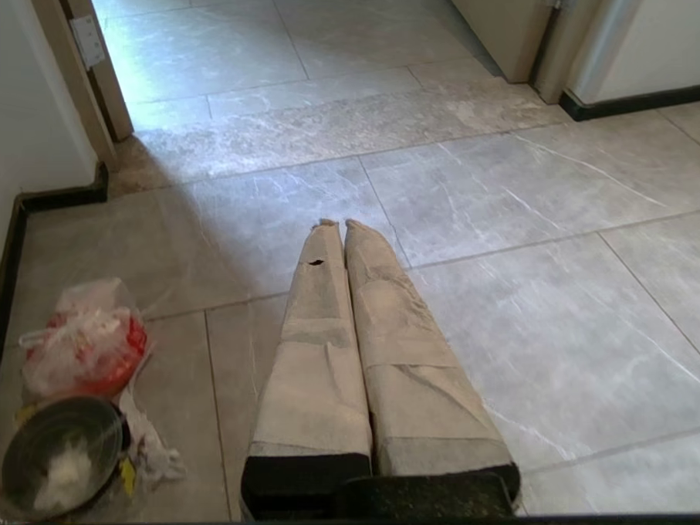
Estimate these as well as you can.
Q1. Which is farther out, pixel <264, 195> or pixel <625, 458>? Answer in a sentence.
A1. Between pixel <264, 195> and pixel <625, 458>, the object deeper in the scene is pixel <264, 195>.

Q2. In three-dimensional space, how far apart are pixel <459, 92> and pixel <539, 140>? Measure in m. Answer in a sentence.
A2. The estimated distance from pixel <539, 140> to pixel <459, 92> is 0.28 meters.

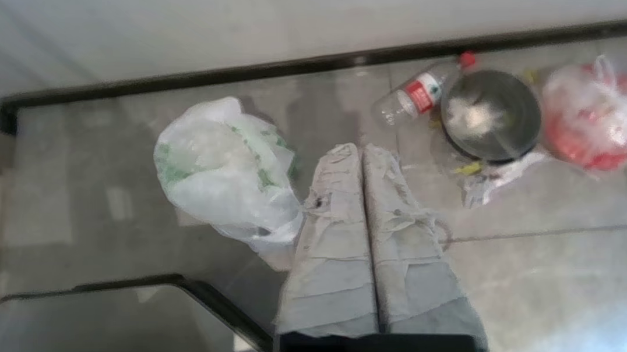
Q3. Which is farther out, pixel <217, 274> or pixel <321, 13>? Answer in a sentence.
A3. Between pixel <217, 274> and pixel <321, 13>, the object deeper in the scene is pixel <217, 274>.

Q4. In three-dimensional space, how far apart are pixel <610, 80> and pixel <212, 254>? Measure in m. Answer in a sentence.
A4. The estimated distance from pixel <212, 254> to pixel <610, 80> is 0.76 meters.

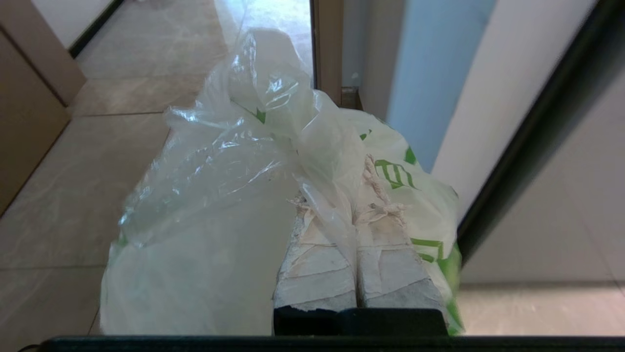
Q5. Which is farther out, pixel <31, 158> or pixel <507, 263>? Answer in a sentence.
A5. Between pixel <31, 158> and pixel <507, 263>, the object deeper in the scene is pixel <31, 158>.

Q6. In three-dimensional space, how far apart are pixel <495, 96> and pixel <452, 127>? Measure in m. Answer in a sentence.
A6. The estimated distance from pixel <452, 127> to pixel <495, 96> is 0.06 meters.

